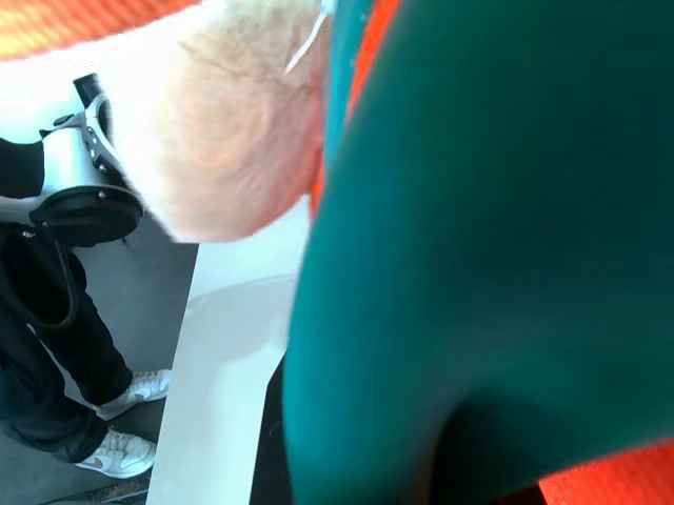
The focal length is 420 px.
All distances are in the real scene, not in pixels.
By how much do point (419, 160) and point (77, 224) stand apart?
0.305m

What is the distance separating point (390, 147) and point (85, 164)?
0.289 metres

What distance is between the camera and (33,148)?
26.9cm

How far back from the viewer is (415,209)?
48 mm

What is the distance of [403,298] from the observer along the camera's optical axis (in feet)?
0.164

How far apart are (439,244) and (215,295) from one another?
0.379 metres

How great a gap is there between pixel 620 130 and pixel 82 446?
45.70 inches

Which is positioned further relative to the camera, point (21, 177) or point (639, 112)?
point (21, 177)

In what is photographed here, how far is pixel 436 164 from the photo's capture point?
0.155ft

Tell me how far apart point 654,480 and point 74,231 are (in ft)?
1.087

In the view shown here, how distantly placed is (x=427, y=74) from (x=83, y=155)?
0.294m

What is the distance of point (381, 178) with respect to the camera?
4.8 cm

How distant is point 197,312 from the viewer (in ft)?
1.267

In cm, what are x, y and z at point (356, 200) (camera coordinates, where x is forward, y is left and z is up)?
(5.0, -0.3, 0.6)

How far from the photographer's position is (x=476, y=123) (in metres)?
0.046

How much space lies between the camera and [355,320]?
0.051 meters

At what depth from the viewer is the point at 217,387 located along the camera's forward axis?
330 mm

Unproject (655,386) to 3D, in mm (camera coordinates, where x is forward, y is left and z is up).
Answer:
(52, -41, -17)

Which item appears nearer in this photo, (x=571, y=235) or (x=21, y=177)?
(x=571, y=235)

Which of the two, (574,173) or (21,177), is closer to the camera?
(574,173)

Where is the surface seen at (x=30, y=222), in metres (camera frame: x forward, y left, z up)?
(0.279, 0.205, 0.020)
